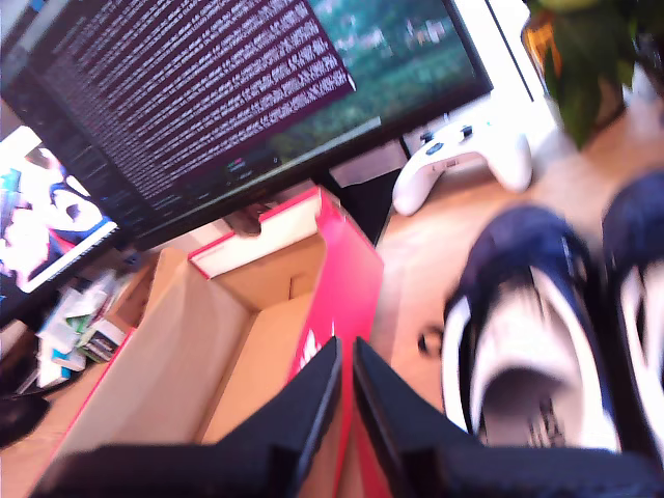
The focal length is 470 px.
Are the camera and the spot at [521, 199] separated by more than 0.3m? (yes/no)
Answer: Yes.
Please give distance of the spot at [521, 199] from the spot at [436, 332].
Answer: About 0.158m.
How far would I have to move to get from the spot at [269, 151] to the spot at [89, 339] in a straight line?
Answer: About 0.496m.
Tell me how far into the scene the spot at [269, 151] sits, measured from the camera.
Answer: About 0.494m.
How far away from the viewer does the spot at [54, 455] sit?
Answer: About 0.406m.
